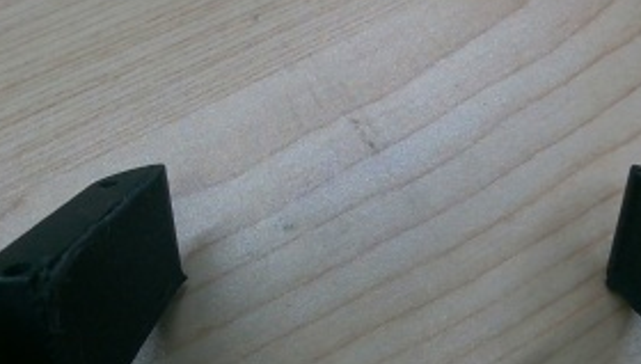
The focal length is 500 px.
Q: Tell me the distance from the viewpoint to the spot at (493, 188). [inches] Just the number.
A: 4.1
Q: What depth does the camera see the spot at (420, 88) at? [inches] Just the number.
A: 4.6
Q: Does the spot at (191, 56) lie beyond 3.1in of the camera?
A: Yes
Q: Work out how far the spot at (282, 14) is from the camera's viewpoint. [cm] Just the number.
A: 12.7
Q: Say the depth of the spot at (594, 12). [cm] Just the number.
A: 12.4
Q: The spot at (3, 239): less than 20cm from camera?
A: Yes
